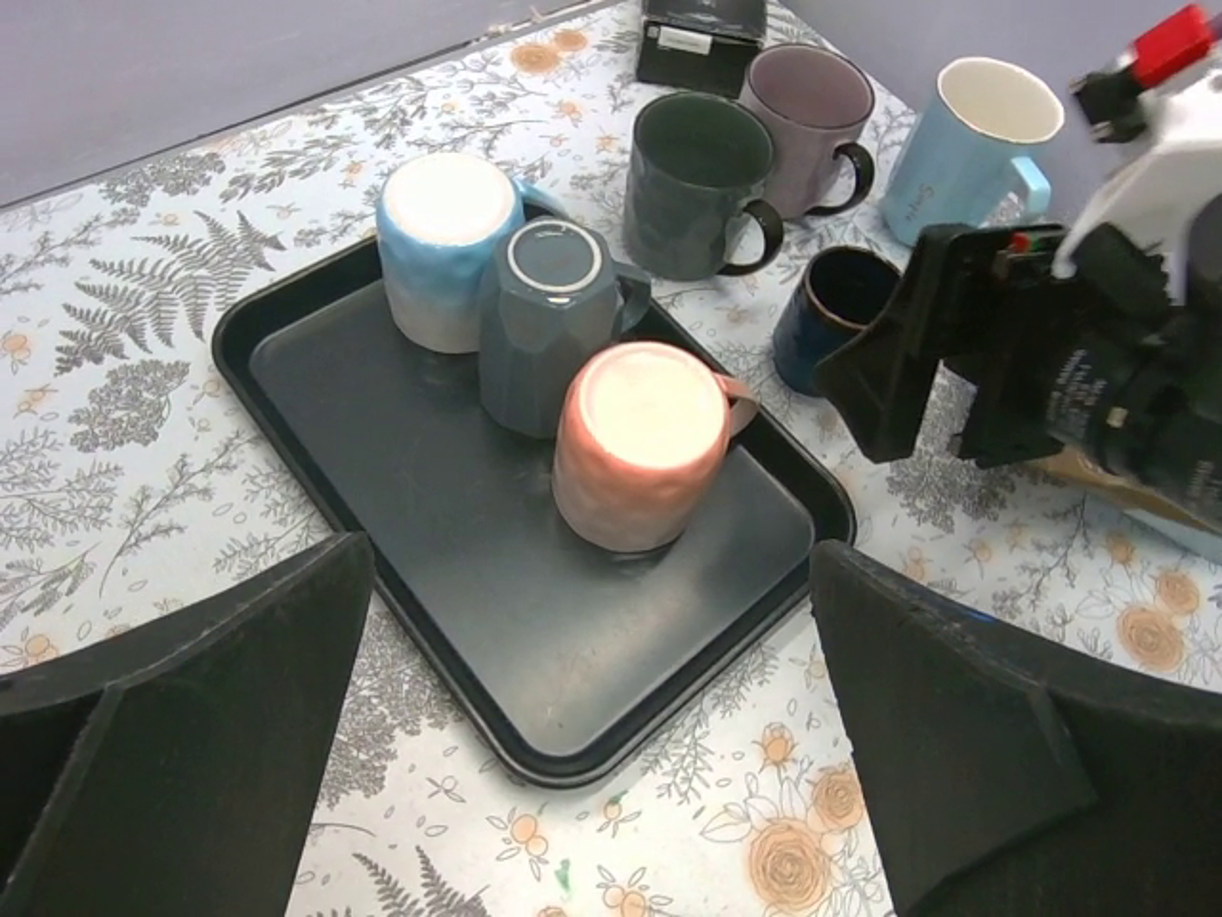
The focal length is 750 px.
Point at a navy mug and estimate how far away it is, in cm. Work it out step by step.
Location: (846, 285)
Edge pixels: (783, 380), (870, 250)
Apparent size = √((870 − 783)² + (380 − 250)²) = 156 px
Actual size ≈ 9.3 cm
Depth = focal length × actual size / apparent size = 750 × 9.3 / 156 = 44.7 cm
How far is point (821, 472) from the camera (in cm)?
43.3
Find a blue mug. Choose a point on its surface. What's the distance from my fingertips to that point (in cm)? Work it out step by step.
Where the fingertips would meet: at (589, 556), depth ≈ 14.9 cm
Blue mug: at (447, 205), depth ≈ 41.0 cm
Forward = object depth − fingertip depth = 41.0 − 14.9 = 26.1 cm
Right of the fingertips ≈ -8.0 cm
Down from the fingertips ≈ -16.1 cm
Total distance = √(forward² + right² + down²) = √(26.1² + (-8.0)² + (-16.1)²) = 31.7 cm
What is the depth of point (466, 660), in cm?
38.5
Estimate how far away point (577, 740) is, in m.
0.372
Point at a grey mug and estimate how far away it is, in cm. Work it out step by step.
Location: (558, 300)
Edge pixels: (482, 279), (588, 358)
Apparent size = √((588 − 482)² + (358 − 279)²) = 132 px
Actual size ≈ 6.6 cm
Depth = focal length × actual size / apparent size = 750 × 6.6 / 132 = 37.5 cm
